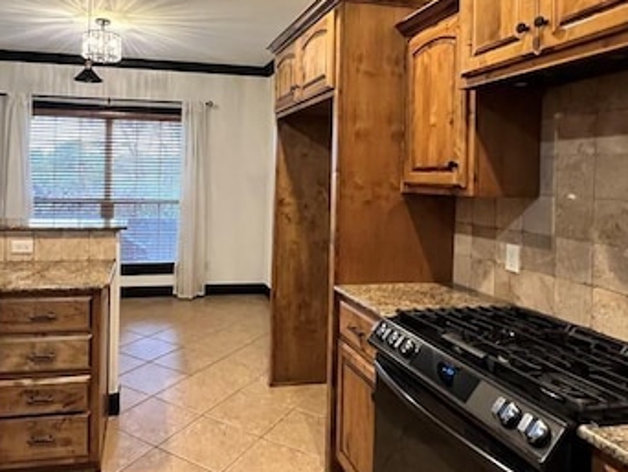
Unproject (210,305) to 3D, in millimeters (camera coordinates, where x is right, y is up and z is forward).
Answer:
(-1167, -743, 5551)

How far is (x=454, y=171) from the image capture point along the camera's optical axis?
2199 mm

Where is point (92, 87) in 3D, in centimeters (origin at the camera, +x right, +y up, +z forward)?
(-244, 164, 516)

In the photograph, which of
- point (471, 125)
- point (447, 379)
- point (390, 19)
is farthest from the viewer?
point (390, 19)

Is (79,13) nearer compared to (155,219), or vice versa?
(79,13)

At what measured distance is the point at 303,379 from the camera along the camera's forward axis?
3733 millimetres

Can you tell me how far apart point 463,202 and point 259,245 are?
3738 mm

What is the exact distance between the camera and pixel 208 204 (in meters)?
5.79

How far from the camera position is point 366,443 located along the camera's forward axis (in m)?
2.32

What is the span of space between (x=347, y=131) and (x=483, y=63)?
2.51ft

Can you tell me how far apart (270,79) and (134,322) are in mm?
3111

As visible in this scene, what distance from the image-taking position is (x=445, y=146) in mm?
2243

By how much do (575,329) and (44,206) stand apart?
505 cm

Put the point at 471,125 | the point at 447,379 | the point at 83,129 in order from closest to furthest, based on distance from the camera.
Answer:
the point at 447,379
the point at 471,125
the point at 83,129

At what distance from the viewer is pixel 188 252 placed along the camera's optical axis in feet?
18.6

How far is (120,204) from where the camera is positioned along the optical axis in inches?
217

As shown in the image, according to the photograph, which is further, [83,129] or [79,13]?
[83,129]

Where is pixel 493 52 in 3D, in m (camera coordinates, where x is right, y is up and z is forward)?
(0.61, 0.65, 1.84)

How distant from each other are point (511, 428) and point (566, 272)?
3.11ft

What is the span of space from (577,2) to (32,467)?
9.20ft

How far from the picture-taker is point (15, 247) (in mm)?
2639

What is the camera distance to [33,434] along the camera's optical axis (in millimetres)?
2279

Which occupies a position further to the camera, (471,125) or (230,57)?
(230,57)
